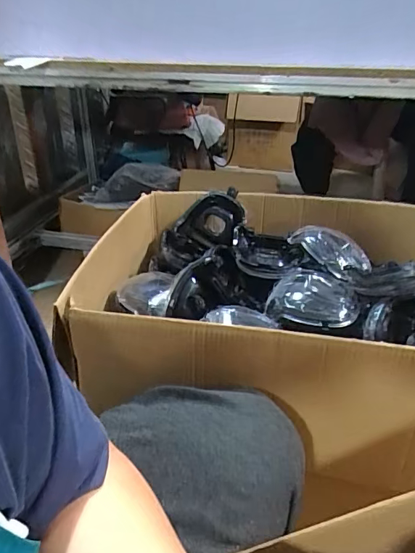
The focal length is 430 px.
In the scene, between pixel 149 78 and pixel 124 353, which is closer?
pixel 124 353

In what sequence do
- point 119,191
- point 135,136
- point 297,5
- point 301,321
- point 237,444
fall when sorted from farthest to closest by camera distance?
point 135,136 → point 119,191 → point 301,321 → point 297,5 → point 237,444

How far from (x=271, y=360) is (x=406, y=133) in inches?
55.16

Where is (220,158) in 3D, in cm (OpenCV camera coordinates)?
(7.5, -66.3, 243.3)

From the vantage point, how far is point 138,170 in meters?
1.513

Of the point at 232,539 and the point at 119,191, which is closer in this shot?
the point at 232,539

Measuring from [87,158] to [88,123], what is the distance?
14.7 cm

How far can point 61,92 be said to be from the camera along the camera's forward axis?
5.479 ft

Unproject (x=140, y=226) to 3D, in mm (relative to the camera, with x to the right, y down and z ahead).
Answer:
(-149, -112, 960)

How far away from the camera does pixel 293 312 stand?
65.4cm

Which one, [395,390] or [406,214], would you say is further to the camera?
[406,214]

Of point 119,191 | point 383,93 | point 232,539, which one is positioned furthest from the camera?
point 119,191

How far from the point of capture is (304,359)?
1.710 ft

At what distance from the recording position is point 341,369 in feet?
1.691

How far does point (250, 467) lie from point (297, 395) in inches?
5.54

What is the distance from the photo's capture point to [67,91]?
163.2 centimetres

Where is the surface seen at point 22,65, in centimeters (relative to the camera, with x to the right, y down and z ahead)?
(-37.1, -42.3, 86.9)

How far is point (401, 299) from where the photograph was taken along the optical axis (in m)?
0.674

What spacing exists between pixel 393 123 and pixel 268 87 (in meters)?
0.847

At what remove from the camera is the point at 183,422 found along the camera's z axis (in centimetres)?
45.8

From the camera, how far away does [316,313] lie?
2.137ft

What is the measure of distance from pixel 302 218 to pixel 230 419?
0.567 m

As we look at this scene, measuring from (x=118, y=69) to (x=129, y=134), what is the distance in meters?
0.975
